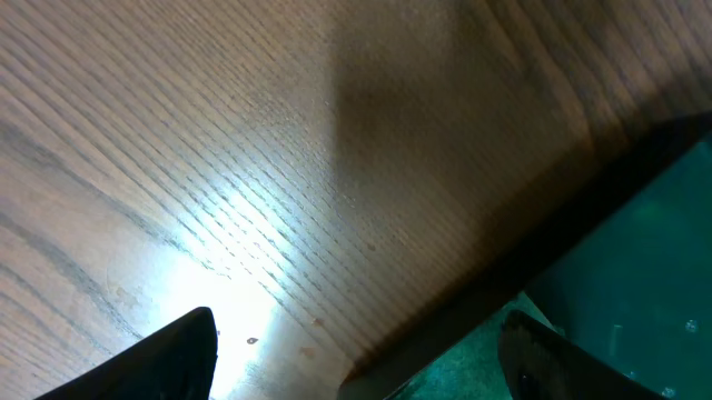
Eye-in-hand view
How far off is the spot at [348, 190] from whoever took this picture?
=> Approx. 18.9cm.
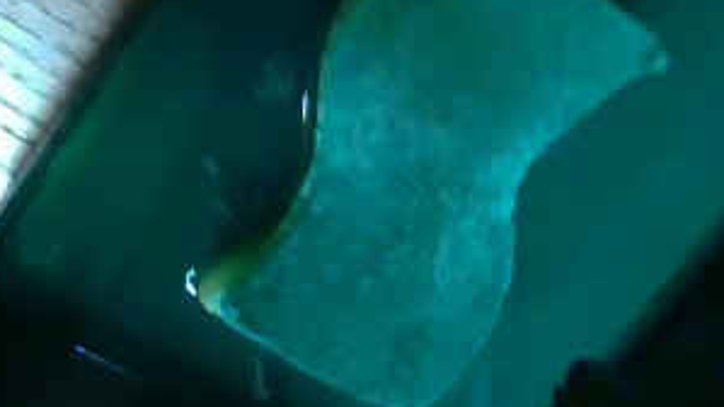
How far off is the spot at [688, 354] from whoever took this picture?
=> Approx. 24.2cm.
